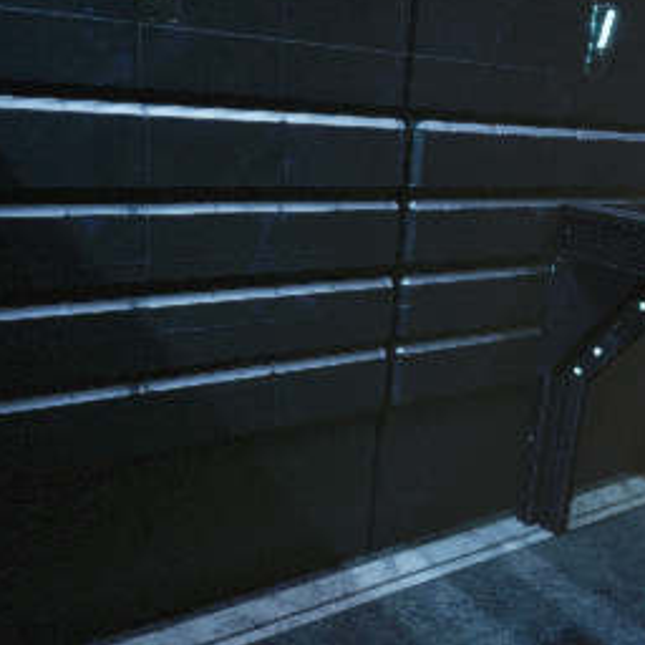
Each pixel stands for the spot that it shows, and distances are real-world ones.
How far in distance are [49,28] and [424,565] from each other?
7978 millimetres

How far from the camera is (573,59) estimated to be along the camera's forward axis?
1068 centimetres

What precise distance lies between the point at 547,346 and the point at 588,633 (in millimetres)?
3898

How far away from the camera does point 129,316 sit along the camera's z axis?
8325 millimetres

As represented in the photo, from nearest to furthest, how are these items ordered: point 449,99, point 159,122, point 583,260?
point 159,122, point 449,99, point 583,260

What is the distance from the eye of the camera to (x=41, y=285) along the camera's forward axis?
7813 millimetres

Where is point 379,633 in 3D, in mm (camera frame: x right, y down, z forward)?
(712, 3744, 9659)

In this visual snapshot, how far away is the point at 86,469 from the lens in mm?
8787

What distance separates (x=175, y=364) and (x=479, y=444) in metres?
5.17

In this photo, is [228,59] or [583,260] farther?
[583,260]

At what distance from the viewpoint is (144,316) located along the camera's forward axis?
841 centimetres

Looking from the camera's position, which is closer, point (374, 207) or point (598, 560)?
point (374, 207)

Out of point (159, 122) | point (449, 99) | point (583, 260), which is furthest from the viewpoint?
point (583, 260)

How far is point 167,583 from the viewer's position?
9692mm

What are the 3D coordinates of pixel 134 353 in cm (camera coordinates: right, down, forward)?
(-188, 32, 846)

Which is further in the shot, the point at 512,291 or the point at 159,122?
the point at 512,291

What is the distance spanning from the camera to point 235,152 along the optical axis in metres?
8.40

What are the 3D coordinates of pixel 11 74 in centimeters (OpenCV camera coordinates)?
(-270, -218, 739)

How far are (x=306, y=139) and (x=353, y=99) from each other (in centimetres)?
87

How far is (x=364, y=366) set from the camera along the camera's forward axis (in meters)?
10.0

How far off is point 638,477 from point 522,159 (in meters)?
6.74

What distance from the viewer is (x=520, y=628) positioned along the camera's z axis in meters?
9.81

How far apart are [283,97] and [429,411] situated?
15.6 feet
